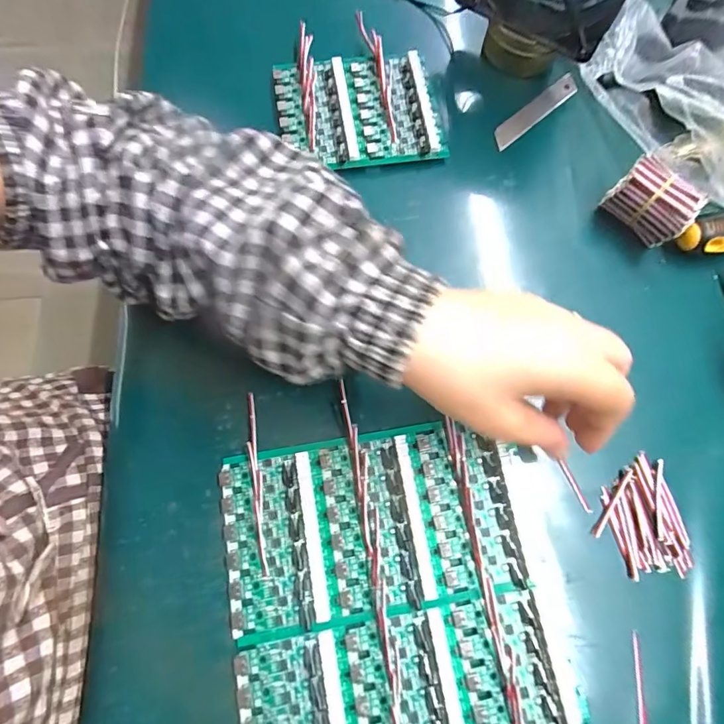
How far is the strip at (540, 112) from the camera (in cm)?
37.8
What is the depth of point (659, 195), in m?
0.307
